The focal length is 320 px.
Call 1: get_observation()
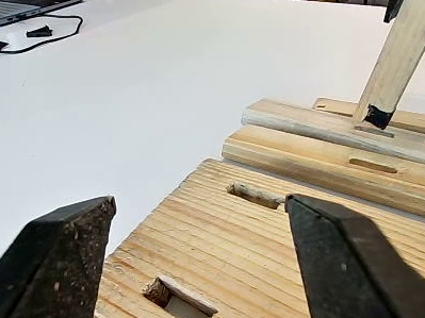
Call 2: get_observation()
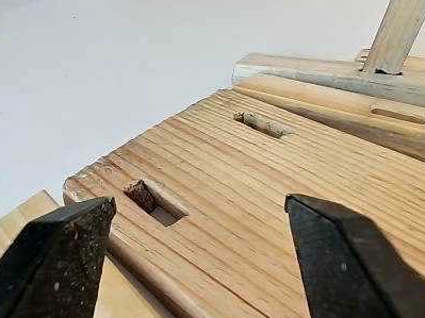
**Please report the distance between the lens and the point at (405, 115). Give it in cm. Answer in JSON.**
{"value_cm": 20.5}

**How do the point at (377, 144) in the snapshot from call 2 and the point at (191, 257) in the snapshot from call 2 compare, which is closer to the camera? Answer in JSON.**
{"value": "point at (191, 257) in the snapshot from call 2"}

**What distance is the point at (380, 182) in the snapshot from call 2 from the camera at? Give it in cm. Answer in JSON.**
{"value_cm": 16.2}

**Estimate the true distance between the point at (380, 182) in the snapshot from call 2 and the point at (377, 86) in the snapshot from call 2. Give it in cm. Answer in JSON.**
{"value_cm": 10.7}

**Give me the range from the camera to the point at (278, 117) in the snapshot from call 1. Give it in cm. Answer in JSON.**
{"value_cm": 28.9}

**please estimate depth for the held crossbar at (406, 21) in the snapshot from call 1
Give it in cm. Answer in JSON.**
{"value_cm": 22.9}

